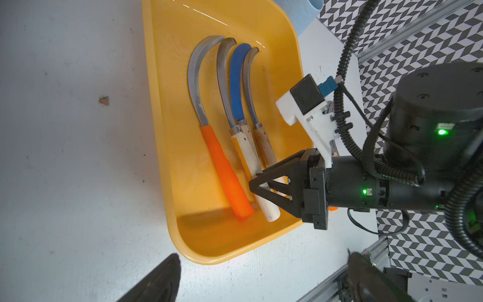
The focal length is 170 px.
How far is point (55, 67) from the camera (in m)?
0.17
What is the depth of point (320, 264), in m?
0.40
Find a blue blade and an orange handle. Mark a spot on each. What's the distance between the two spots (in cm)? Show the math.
Blue blade: at (240, 51), depth ≈ 30.1 cm
Orange handle: at (242, 208), depth ≈ 25.4 cm
Difference in the image plane ≈ 24.8 cm
Depth difference = 30.1 - 25.4 = 4.7 cm
Distance = sqrt(difference in the image plane^2 + depth difference^2) = sqrt(24.8^2 + 4.7^2) = 25.2 cm
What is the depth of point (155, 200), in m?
0.21
